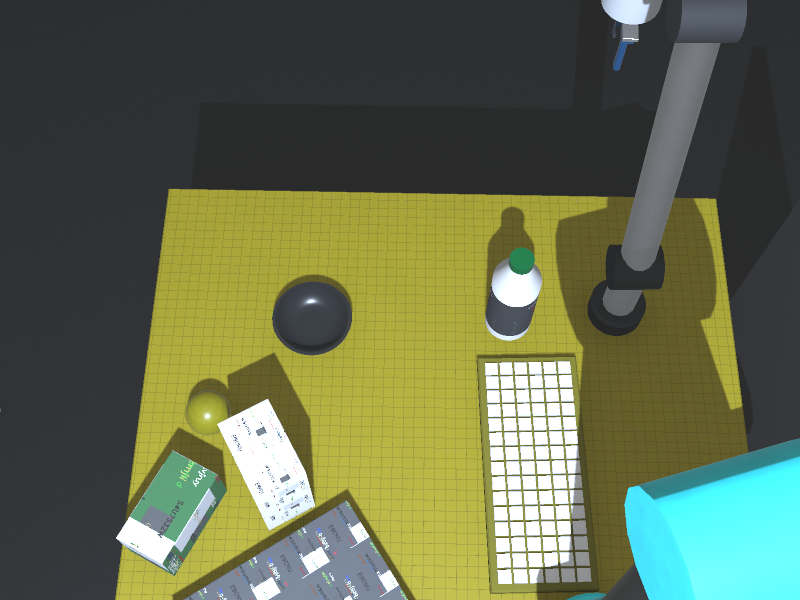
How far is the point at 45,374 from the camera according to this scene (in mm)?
2190

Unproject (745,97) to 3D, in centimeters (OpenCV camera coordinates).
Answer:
(82.8, -48.5, 250.0)

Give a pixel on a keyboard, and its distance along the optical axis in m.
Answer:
(535, 476), 1.300 m

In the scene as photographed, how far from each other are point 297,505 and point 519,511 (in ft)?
0.889

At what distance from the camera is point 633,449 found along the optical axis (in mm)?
1330

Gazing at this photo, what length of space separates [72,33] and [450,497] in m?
1.785

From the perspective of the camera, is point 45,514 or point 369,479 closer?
point 369,479

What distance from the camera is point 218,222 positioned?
4.817ft

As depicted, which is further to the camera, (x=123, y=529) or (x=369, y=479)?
(x=369, y=479)

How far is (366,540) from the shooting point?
1.245 meters

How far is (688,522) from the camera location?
0.643 m

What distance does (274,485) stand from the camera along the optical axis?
115.0 cm

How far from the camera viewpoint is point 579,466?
4.275ft

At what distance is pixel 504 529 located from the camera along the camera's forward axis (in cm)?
126.9

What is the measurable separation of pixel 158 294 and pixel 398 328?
1.084 feet

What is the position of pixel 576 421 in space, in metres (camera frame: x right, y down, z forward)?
(0.225, 0.155, 1.331)

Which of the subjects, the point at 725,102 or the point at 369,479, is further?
the point at 725,102

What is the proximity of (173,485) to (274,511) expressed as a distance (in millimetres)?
124
